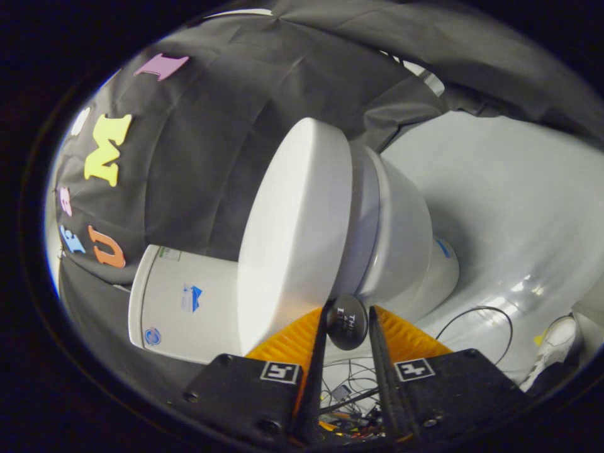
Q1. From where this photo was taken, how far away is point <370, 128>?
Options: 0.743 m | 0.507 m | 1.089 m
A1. 0.743 m

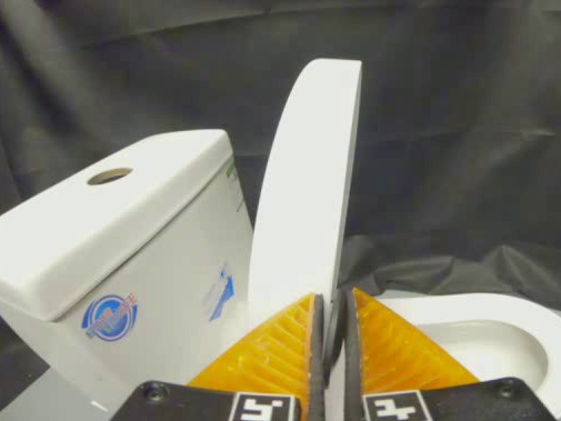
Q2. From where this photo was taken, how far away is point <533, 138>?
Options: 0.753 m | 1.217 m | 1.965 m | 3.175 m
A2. 0.753 m

